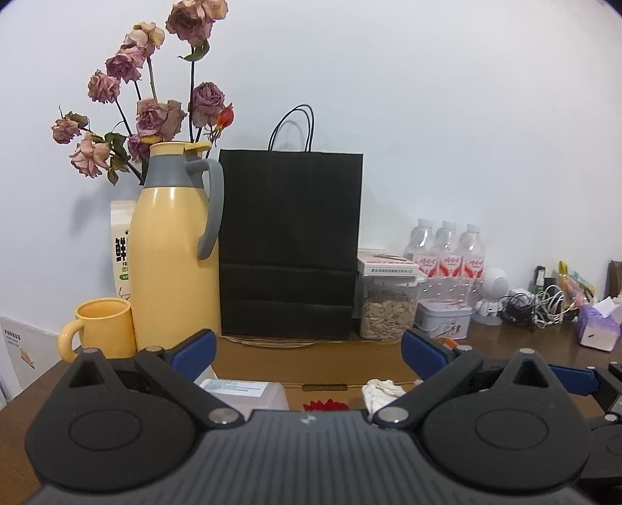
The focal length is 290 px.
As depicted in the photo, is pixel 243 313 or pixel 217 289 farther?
pixel 243 313

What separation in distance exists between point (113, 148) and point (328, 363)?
20.82 inches

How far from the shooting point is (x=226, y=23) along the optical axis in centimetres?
51.0

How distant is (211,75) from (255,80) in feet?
0.351

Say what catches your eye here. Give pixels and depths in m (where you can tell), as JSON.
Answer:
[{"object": "white plastic container", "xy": [243, 390], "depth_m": 0.199}, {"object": "black paper bag", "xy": [290, 245], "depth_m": 0.497}, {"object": "yellow mug", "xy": [101, 326], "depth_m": 0.324}, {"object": "seed jar", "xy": [387, 311], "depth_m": 0.500}, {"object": "yellow thermos", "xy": [175, 249], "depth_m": 0.343}, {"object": "tissue pack", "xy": [599, 324]}]

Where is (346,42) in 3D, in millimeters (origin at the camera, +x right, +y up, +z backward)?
(87, 504, -533)

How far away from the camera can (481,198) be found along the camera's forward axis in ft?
1.991

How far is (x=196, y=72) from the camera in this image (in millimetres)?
533

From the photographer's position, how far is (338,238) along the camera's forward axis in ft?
1.610

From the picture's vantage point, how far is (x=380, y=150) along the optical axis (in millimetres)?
583

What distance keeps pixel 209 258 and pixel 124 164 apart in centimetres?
25.9

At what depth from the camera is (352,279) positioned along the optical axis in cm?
49.9

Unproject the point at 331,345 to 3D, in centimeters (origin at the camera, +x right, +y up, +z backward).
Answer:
(2.7, -10.6, -34.7)

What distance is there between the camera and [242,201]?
19.21 inches

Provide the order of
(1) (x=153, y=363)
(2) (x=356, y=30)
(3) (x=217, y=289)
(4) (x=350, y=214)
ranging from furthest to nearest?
(2) (x=356, y=30) > (4) (x=350, y=214) > (3) (x=217, y=289) > (1) (x=153, y=363)

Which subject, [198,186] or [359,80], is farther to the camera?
[359,80]

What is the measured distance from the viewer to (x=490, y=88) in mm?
556

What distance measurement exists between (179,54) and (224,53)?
0.118 meters
